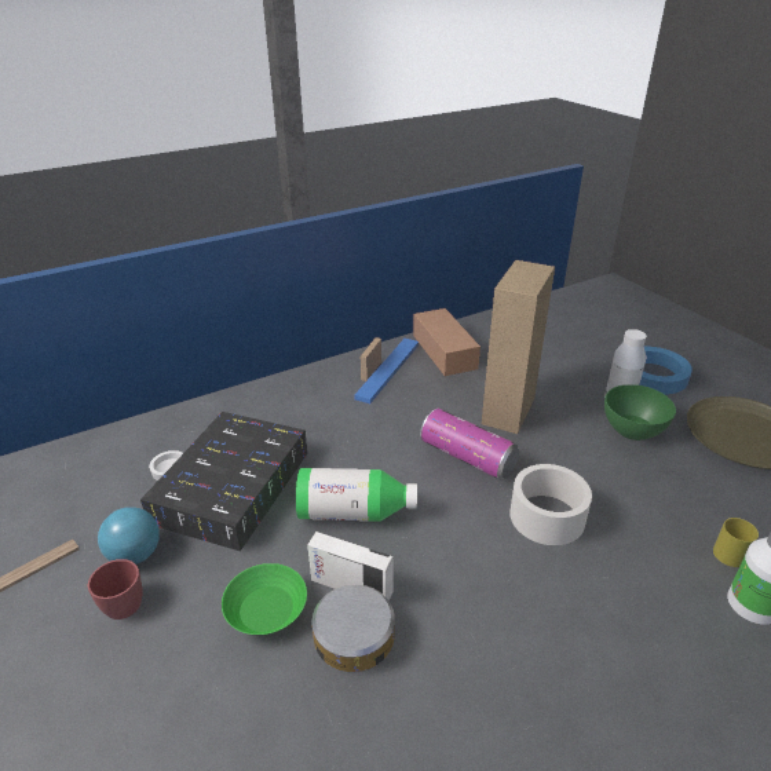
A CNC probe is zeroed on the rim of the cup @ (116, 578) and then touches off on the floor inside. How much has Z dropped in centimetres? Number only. 4.2
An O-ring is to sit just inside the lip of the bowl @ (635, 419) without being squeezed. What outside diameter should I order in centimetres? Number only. 9.4
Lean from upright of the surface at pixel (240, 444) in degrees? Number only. 90
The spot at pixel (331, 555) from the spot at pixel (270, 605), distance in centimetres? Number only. 9.0
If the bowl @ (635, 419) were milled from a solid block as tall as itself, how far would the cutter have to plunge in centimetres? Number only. 4.3
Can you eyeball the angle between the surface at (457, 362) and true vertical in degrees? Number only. 0
